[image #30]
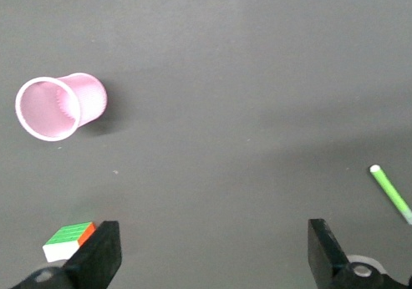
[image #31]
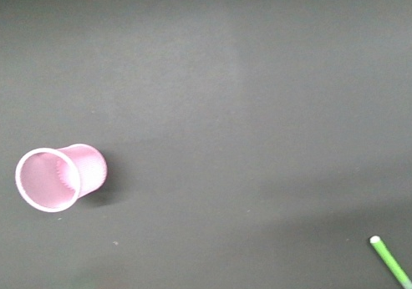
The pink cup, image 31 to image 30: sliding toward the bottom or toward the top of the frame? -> Toward the top
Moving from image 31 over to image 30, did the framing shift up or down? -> Down
